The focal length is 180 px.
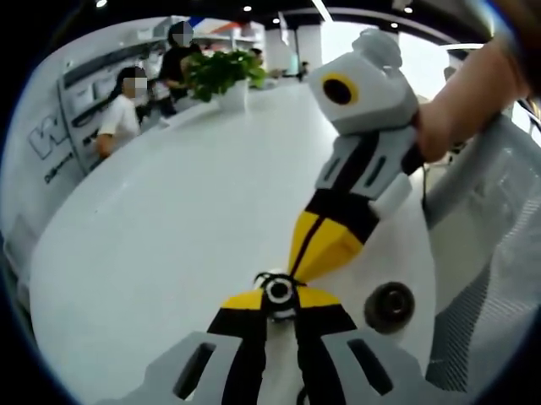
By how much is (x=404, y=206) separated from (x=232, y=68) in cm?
68.1

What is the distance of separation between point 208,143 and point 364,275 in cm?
42.8

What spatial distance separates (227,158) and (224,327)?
30.7 cm

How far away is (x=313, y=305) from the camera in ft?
0.278

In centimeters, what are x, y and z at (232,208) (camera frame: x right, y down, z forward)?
(-5.5, 0.2, 22.1)

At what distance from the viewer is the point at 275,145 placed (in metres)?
0.343

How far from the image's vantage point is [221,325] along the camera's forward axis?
2.61 inches

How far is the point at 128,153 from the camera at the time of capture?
0.534 m

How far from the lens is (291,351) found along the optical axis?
10.2cm

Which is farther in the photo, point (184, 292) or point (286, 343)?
point (184, 292)

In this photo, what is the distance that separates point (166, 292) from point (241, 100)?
28.76 inches

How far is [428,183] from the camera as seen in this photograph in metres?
0.215

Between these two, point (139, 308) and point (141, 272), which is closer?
point (139, 308)

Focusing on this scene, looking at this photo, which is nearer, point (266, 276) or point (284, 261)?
point (266, 276)

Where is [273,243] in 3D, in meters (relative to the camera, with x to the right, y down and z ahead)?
(-0.003, 0.036, 0.178)

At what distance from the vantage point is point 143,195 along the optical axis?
0.273m

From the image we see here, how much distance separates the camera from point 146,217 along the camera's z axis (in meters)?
0.227
